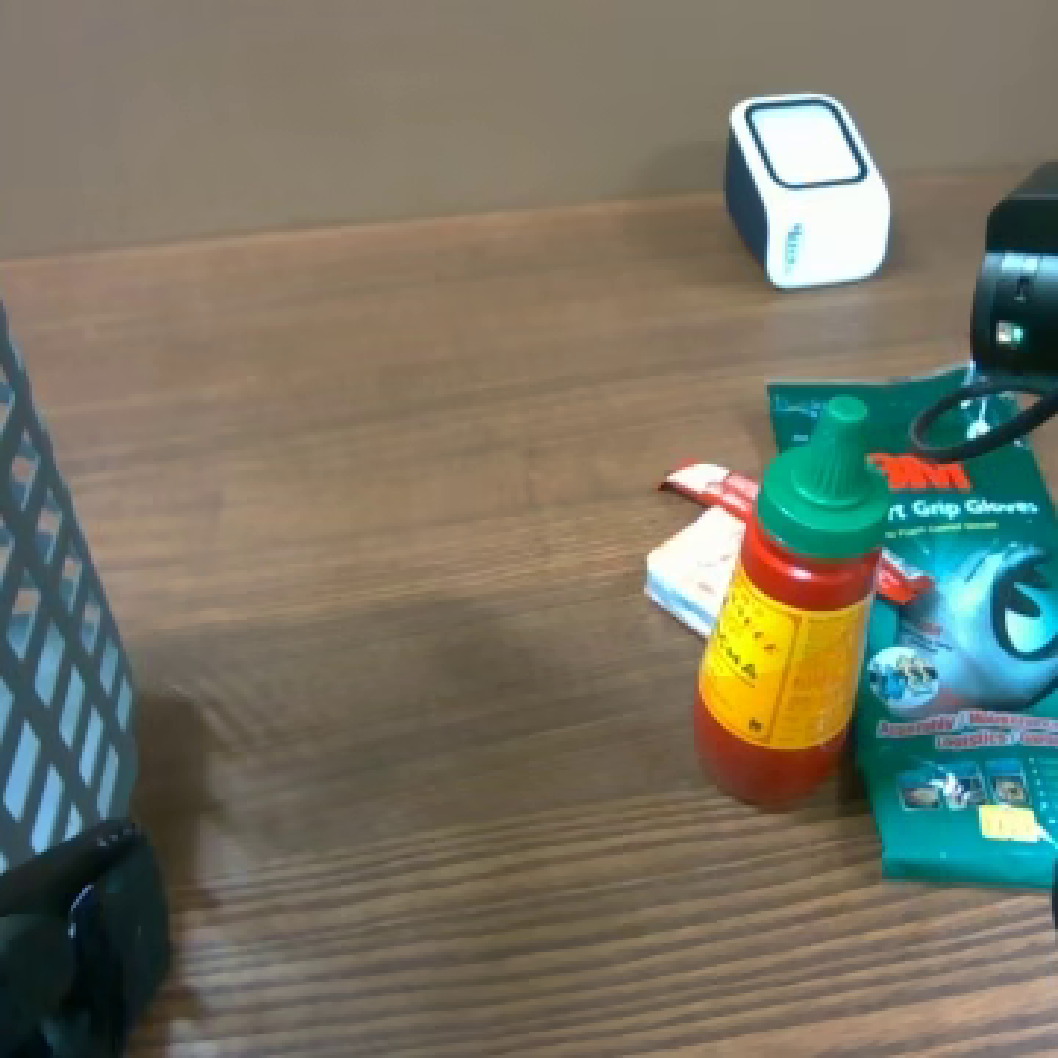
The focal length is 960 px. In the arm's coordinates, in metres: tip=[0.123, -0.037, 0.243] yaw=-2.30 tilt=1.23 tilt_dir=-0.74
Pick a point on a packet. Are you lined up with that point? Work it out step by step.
Packet: at (1018, 750)
Going straight down, the gripper lands: below the picture
Error right in the picture ≈ 0.164 m
Error up in the picture ≈ 0.164 m
Picture right, in the arm's axes = (cos(yaw), sin(yaw)) = (cos(-2.30), sin(-2.30)) = (-0.666, -0.746)
Picture up, in the arm's axes = (-sin(yaw), cos(yaw)) = (0.746, -0.666)
Move = error right × picture right + error up × picture up = 0.164 × (-0.666, -0.746) + 0.164 × (0.746, -0.666) = (0.013, -0.232) m
Goal = tip + move = (0.123, -0.037) + (0.013, -0.232) = (0.136, -0.269) m
Distance to move = √(0.013² + (-0.232)²) = 0.232 m
Lined up (within 0.02 m)? 0.232 ≥ 0.02, so no
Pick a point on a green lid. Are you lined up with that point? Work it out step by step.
Green lid: at (821, 489)
Going straight down, the gripper lands: below the picture
Error right in the picture ≈ 0.061 m
Error up in the picture ≈ 0.167 m
Picture right, in the arm's axes = (cos(yaw), sin(yaw)) = (cos(-2.30), sin(-2.30)) = (-0.666, -0.746)
Picture up, in the arm's axes = (-sin(yaw), cos(yaw)) = (0.746, -0.666)
Move = error right × picture right + error up × picture up = 0.061 × (-0.666, -0.746) + 0.167 × (0.746, -0.666) = (0.084, -0.157) m
Goal = tip + move = (0.123, -0.037) + (0.084, -0.157) = (0.207, -0.194) m
Distance to move = √(0.084² + (-0.157)²) = 0.178 m
Lined up (within 0.02 m)? 0.178 ≥ 0.02, so no
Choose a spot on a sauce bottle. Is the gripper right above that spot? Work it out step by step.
Sauce bottle: at (783, 662)
Going straight down, the gripper lands: below the picture
Error right in the picture ≈ 0.057 m
Error up in the picture ≈ 0.152 m
Picture right, in the arm's axes = (cos(yaw), sin(yaw)) = (cos(-2.30), sin(-2.30)) = (-0.666, -0.746)
Picture up, in the arm's axes = (-sin(yaw), cos(yaw)) = (0.746, -0.666)
Move = error right × picture right + error up × picture up = 0.057 × (-0.666, -0.746) + 0.152 × (0.746, -0.666) = (0.075, -0.144) m
Goal = tip + move = (0.123, -0.037) + (0.075, -0.144) = (0.198, -0.181) m
Distance to move = √(0.075² + (-0.144)²) = 0.162 m
Lined up (within 0.02 m)? 0.162 ≥ 0.02, so no
